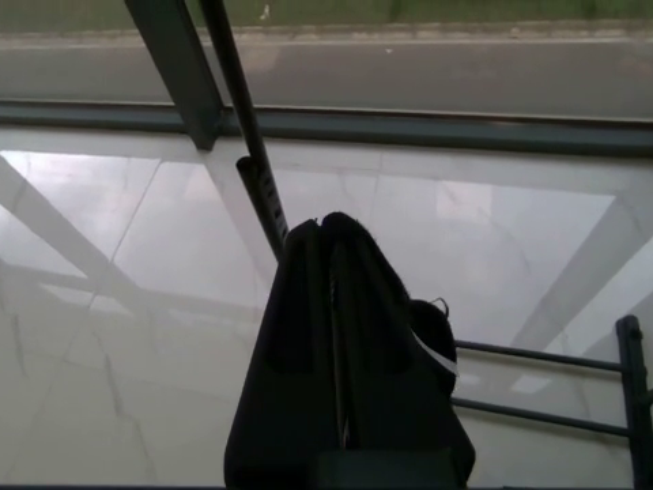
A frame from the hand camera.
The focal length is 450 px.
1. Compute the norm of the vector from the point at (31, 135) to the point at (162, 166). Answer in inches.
Somewhere around 26.3 in.
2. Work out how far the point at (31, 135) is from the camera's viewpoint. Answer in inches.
68.7 in.
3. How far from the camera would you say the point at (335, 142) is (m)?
1.566 m from the camera.
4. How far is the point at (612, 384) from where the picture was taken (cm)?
Estimated at 112.4 cm.
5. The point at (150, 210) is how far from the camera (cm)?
149.7 cm from the camera.
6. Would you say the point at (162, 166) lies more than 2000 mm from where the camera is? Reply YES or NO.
NO
